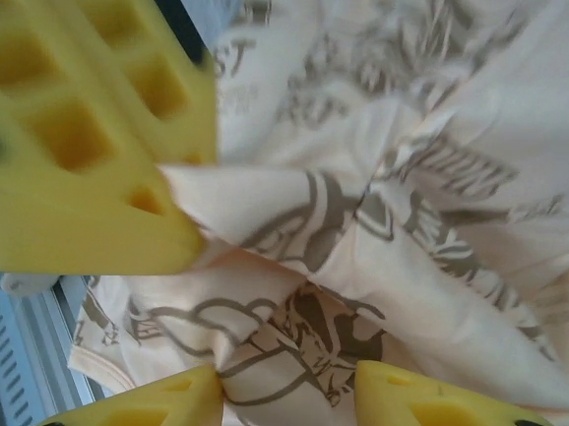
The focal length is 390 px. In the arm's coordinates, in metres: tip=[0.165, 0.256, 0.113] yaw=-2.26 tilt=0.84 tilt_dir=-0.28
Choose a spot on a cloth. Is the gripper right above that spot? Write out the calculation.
Cloth: pixel (422, 223)
Going straight down, the gripper lands at: (291, 381)
Gap right in the picture ≈ 0.035 m
Gap up in the picture ≈ 0.036 m
Picture right, in the arm's axes = (cos(yaw), sin(yaw)) = (cos(-2.26), sin(-2.26)) = (-0.636, -0.772)
Picture up, in the arm's axes = (-sin(yaw), cos(yaw)) = (0.772, -0.636)
Move = gap right × picture right + gap up × picture up = 0.035 × (-0.636, -0.772) + 0.036 × (0.772, -0.636) = (0.006, -0.050) m
New position = tip + move = (0.165, 0.256) + (0.006, -0.050) = (0.171, 0.206) m
Distance to move = √(0.006² + (-0.050)²) = 0.050 m
Lined up (within 0.02 m)? 0.050 ≥ 0.02, so no
